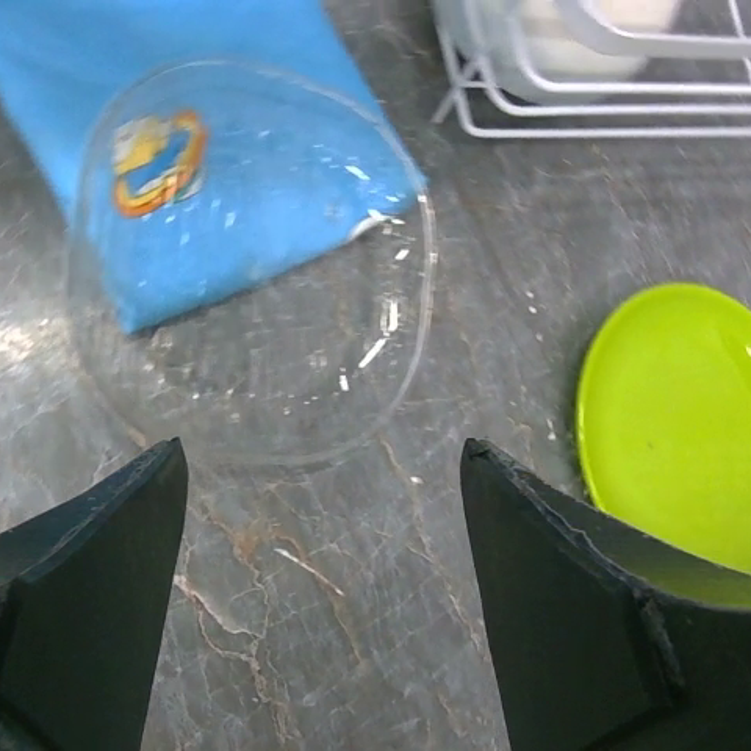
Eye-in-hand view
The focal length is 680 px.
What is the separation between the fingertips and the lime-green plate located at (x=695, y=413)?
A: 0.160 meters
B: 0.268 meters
B: 0.268 meters
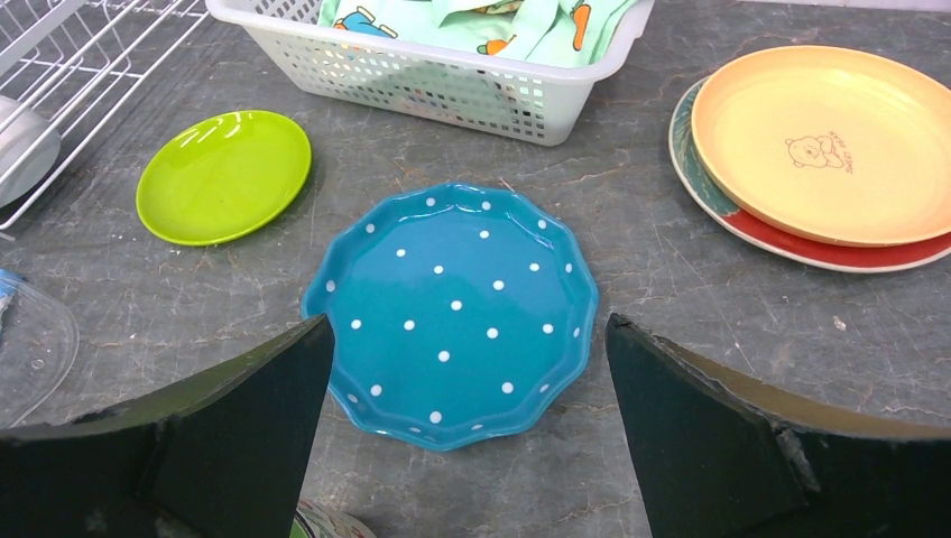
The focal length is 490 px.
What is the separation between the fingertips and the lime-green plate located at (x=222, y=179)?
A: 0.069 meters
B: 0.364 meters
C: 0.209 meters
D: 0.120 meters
B: 0.364 meters
